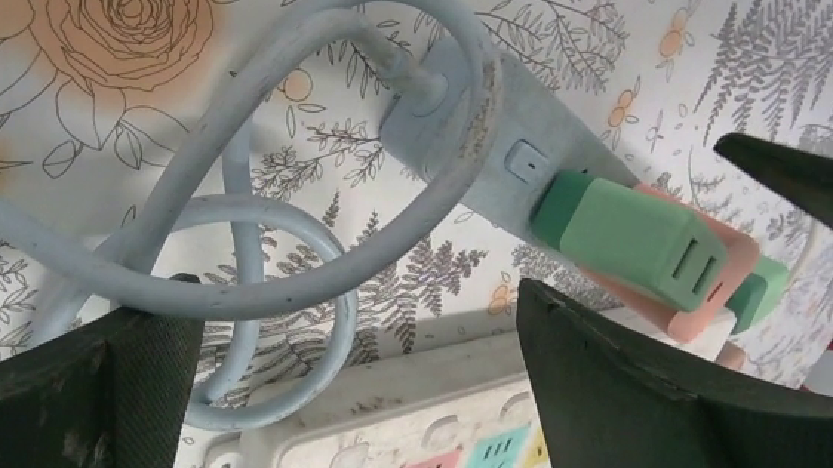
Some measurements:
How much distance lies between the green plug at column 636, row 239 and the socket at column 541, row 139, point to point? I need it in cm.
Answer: 4.2 cm
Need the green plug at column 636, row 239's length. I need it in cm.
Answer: 5.8 cm
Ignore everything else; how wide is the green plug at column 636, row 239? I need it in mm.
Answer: 26 mm
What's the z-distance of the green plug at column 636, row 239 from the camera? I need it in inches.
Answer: 6.6 in
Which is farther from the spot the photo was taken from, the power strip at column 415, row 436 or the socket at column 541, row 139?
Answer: The power strip
